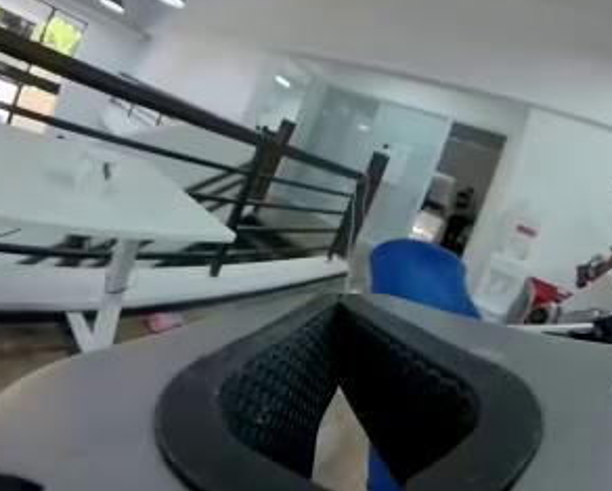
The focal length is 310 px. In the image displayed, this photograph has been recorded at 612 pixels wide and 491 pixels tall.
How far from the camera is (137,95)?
1156mm

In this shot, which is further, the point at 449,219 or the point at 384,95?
the point at 449,219

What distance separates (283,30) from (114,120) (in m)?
4.988

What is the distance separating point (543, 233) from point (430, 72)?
6.457ft

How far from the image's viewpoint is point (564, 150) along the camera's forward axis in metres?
2.227

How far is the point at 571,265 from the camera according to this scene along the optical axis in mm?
2276

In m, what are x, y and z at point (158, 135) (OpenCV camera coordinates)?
(-1.431, -0.972, 2.770)

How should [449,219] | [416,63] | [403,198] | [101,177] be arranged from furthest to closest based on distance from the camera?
[449,219] > [403,198] > [416,63] > [101,177]

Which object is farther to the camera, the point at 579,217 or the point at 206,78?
the point at 206,78

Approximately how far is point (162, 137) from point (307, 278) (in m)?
1.889

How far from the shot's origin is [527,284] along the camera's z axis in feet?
7.383

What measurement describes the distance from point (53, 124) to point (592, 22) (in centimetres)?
416.2

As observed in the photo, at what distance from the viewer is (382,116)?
202.73 inches

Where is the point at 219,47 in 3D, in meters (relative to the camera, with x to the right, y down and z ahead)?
(-1.585, -3.290, 4.633)

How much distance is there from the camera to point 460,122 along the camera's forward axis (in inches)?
180.40

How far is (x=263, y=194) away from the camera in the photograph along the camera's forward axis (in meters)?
4.432

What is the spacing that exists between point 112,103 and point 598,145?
9.062 metres

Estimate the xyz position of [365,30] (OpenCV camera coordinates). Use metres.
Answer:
(0.708, -2.536, 3.147)

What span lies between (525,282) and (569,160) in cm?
116.2

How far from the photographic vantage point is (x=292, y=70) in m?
5.106

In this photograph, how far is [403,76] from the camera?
3074 millimetres

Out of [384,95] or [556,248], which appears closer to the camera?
[556,248]

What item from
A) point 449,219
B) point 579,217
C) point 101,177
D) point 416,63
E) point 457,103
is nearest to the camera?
point 101,177
